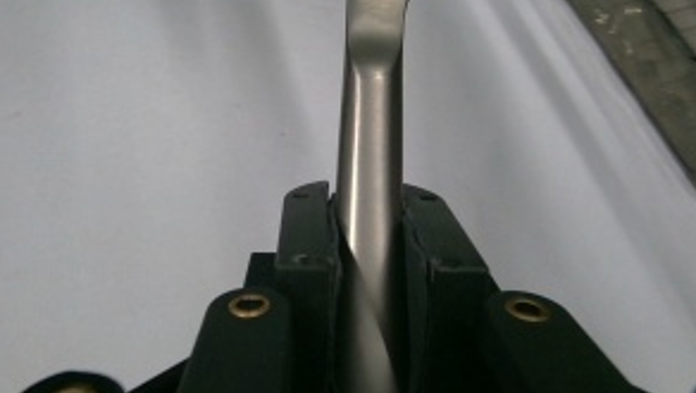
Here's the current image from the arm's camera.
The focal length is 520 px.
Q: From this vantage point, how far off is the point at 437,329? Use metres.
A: 0.075 metres
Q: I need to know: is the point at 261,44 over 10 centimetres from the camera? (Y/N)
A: Y
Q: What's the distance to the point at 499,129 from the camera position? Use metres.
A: 0.197 metres
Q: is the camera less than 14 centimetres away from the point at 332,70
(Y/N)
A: N
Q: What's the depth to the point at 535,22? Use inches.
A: 8.7 inches
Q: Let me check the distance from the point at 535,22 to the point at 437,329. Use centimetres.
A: 18.3 centimetres
